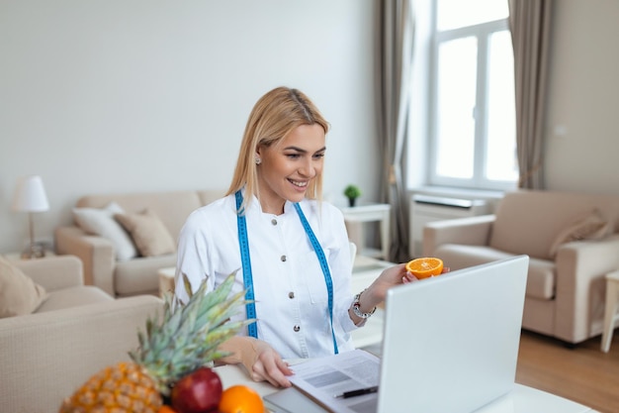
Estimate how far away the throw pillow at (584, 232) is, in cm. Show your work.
Endpoints: (548, 255), (607, 219)
Real size: about 42.7 cm
Apparent size = sqrt((607 - 548)^2 + (255 - 219)^2) = 69 px
Focal length: about 570 px
Depth = focal length * real size / apparent size = 570 * 42.7 / 69 = 352.7 cm
